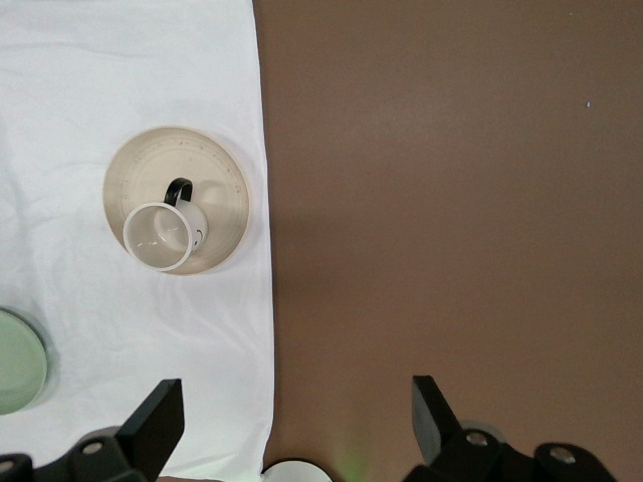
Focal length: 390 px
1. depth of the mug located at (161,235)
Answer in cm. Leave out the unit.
61.9
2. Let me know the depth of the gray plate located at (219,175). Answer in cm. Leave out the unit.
59.7
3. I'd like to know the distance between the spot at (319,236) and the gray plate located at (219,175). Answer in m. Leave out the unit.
0.182
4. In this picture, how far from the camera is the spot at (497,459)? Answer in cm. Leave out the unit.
9.7
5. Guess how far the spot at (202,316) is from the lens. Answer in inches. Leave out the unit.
25.4
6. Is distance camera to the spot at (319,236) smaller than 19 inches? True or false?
False.
